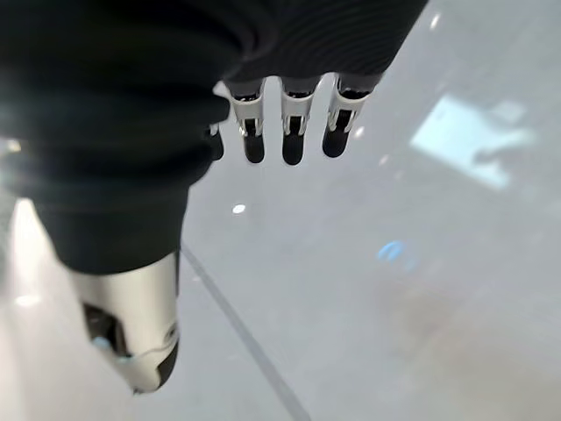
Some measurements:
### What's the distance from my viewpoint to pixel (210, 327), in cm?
58

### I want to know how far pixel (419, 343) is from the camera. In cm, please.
40

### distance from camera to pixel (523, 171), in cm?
36

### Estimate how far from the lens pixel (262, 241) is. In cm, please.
55

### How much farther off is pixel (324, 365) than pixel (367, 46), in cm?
40

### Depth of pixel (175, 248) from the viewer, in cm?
8

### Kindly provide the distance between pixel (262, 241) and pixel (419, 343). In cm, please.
31

